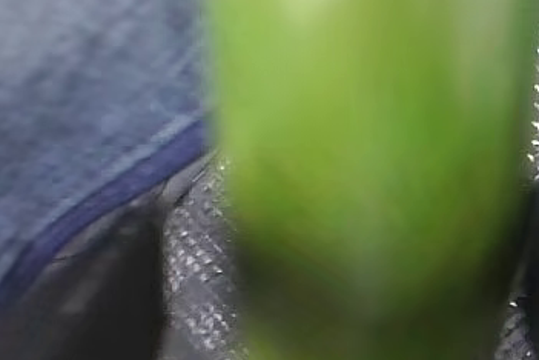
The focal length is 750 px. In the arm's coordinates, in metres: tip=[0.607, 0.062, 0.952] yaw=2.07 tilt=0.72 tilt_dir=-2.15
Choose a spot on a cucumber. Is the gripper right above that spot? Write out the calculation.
Cucumber: at (370, 105)
Going straight down, the gripper lands at: (343, 250)
Gap right in the image: about 0.018 m
Gap up in the image: about 0.016 m
Image right, in the arm's axes = (cos(yaw), sin(yaw)) = (cos(2.07), sin(2.07)) = (-0.479, 0.878)
Image up, in the arm's axes = (-sin(yaw), cos(yaw)) = (-0.878, -0.479)
Move = gap right * image right + gap up * image up = 0.018 * (-0.479, 0.878) + 0.016 * (-0.878, -0.479) = (-0.023, 0.008) m
New position = tip + move = (0.607, 0.062) + (-0.023, 0.008) = (0.584, 0.070) m
Length of the move = sqrt((-0.023)^2 + 0.008^2) = 0.024 m
Lined up (within 0.02 m)? 0.024 >= 0.02, so no
